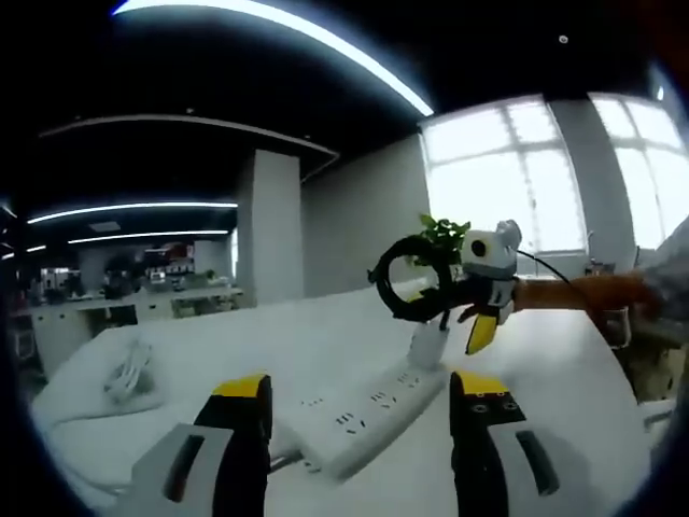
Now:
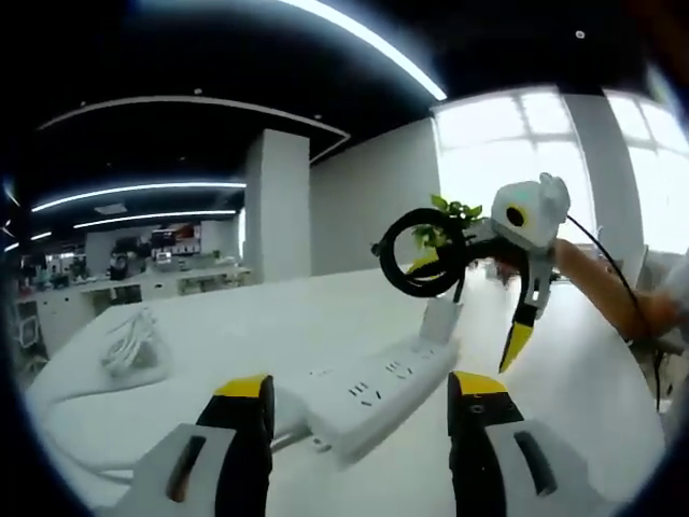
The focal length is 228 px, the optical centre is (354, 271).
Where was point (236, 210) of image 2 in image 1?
[228, 230]
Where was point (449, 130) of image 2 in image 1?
[437, 146]
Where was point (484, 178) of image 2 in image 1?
[474, 192]
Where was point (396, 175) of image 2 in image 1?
[386, 193]
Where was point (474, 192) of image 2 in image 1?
[463, 208]
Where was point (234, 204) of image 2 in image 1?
[226, 224]
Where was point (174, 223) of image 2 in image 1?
[168, 242]
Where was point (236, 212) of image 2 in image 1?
[228, 232]
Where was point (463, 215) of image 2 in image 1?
[452, 233]
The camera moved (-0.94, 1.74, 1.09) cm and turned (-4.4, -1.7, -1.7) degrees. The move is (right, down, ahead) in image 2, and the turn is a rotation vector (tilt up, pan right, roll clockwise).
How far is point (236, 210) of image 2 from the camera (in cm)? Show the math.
Same point in image 1: (228, 230)
Lens distortion: too large to triangulate
Depth: about 432.4 cm
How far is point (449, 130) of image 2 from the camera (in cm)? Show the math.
Same point in image 1: (437, 146)
Lens distortion: too large to triangulate
Depth: about 215.4 cm
